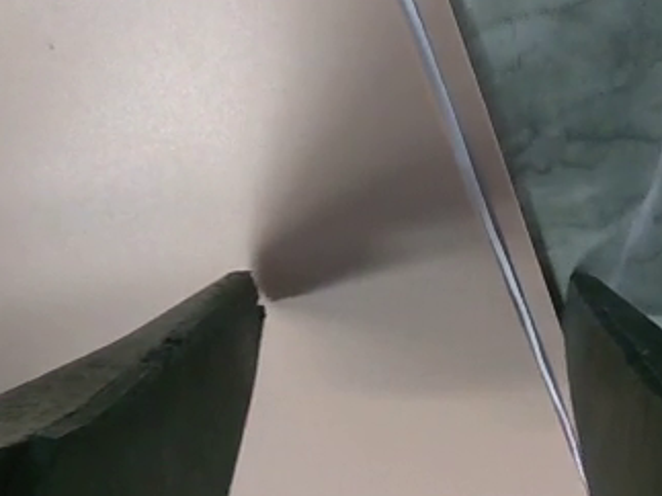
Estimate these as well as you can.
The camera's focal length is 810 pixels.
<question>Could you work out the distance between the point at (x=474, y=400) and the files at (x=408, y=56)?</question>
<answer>8.0 cm</answer>
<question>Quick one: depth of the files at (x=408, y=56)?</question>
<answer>12.6 cm</answer>
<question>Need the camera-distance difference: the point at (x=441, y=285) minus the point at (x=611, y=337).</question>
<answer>4.6 cm</answer>
